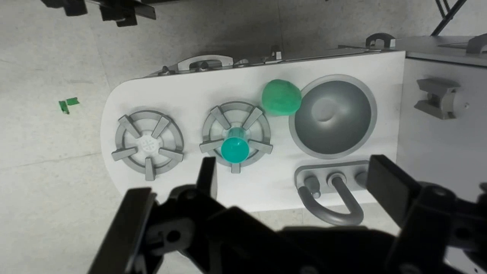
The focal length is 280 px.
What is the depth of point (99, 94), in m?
1.044
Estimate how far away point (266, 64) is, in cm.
52.8
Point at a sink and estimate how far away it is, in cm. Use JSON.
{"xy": [340, 121], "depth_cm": 55.0}
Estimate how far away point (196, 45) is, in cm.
95.1
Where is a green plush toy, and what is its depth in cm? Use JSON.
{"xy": [282, 97], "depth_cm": 49.2}
